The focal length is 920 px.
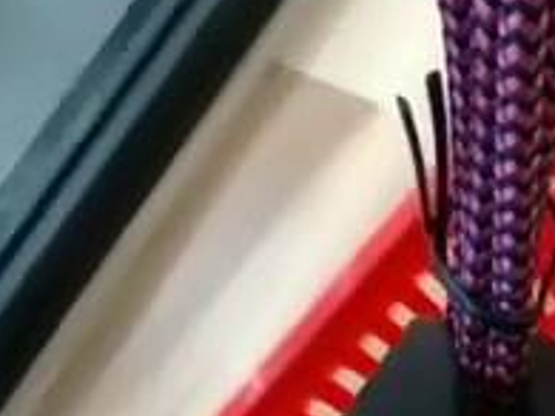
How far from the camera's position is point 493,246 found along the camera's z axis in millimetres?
83

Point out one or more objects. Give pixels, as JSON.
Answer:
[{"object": "purple braided cable", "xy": [488, 29]}]

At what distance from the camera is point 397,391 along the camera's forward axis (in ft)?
0.28

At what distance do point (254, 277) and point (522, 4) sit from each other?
0.17 meters

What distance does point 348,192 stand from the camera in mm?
232

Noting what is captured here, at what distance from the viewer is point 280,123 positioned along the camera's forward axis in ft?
0.83

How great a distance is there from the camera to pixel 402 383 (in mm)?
89

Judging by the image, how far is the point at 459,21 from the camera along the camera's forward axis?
7.9cm

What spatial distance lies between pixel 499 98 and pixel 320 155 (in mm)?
164

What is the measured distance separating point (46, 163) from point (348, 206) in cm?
9.1

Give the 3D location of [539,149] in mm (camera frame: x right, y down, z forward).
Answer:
(23, -5, 80)

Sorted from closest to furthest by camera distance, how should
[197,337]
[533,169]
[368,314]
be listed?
[533,169]
[368,314]
[197,337]

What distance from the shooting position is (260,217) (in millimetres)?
242

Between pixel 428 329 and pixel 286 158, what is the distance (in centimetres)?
14.7

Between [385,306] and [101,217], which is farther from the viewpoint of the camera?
[101,217]

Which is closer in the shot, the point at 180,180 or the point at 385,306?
the point at 385,306

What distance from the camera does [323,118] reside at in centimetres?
24.7

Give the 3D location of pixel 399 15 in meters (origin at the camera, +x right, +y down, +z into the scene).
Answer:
(0.034, -0.053, 0.250)
